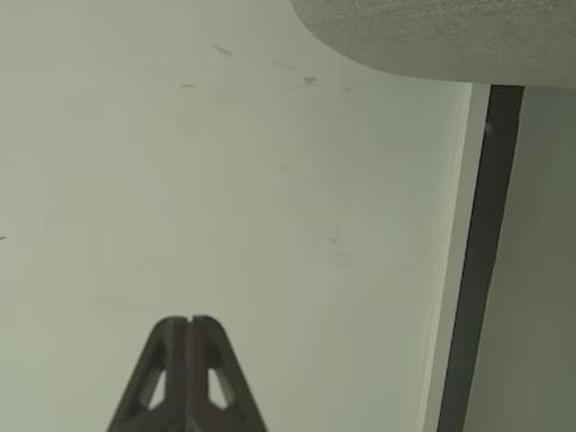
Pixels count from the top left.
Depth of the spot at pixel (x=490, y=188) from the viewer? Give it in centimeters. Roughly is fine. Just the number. 70
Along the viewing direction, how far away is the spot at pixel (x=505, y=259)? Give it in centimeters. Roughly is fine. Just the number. 73
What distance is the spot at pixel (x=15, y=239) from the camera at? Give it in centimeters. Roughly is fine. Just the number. 59
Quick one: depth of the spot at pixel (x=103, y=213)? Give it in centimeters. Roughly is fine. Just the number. 61
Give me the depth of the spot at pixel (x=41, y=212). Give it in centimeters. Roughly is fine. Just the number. 59
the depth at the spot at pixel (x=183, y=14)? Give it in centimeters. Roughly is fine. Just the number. 58
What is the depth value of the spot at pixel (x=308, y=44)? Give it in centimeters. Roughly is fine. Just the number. 61
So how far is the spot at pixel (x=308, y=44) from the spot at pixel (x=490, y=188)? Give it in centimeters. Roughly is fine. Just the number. 26
